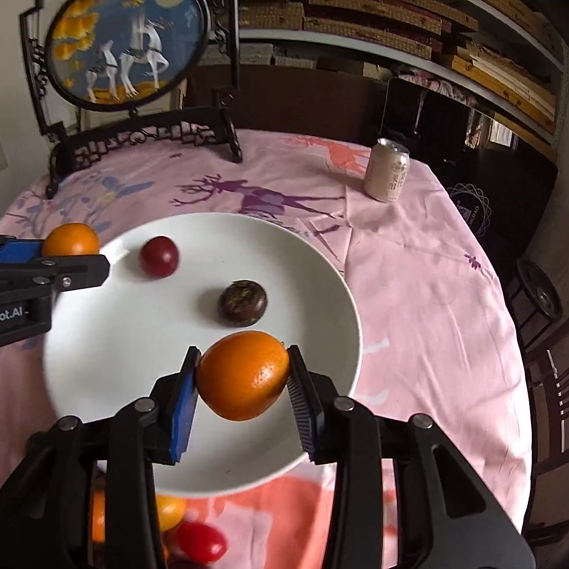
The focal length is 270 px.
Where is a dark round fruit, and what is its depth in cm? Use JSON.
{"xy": [243, 303], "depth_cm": 20.9}
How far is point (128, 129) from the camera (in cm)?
41.6
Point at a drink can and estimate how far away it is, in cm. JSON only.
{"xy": [388, 163], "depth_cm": 32.0}
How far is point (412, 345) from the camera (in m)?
0.209
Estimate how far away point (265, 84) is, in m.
0.872
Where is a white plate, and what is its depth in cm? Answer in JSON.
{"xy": [121, 335], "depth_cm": 21.6}
